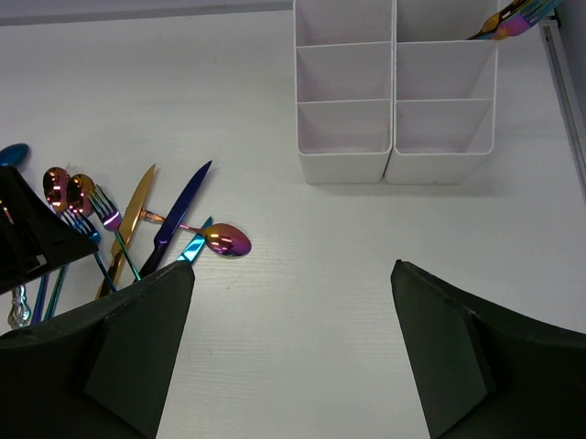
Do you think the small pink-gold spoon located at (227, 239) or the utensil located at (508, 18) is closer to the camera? the utensil
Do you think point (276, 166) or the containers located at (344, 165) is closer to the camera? the containers located at (344, 165)
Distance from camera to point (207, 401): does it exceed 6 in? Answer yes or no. yes
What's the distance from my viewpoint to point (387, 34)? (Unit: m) around 0.376 m
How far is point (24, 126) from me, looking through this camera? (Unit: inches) around 19.6 in
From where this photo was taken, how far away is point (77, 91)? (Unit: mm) around 509 mm
